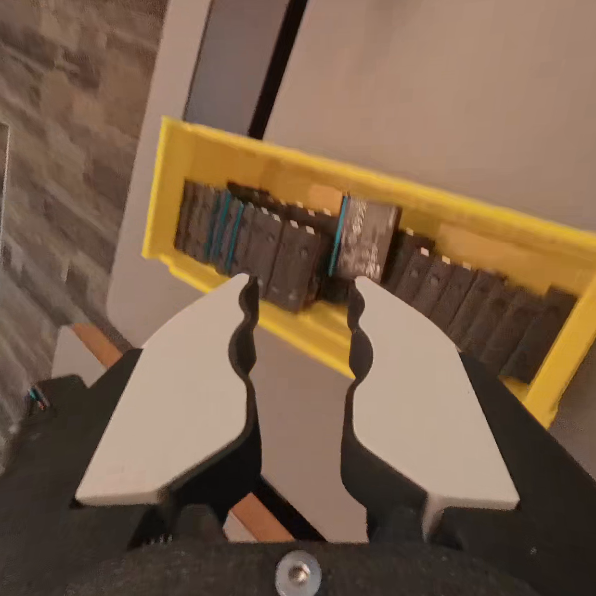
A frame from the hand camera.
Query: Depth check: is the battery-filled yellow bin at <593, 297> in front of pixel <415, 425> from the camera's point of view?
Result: no
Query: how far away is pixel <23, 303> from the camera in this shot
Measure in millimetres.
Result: roughly 2395 mm
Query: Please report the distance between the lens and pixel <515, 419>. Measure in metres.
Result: roughly 0.075 m
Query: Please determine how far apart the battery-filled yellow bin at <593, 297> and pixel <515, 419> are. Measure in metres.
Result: roughly 0.156 m
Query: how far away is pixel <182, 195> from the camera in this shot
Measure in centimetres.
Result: roughly 31.0 cm
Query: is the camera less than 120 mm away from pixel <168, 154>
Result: no
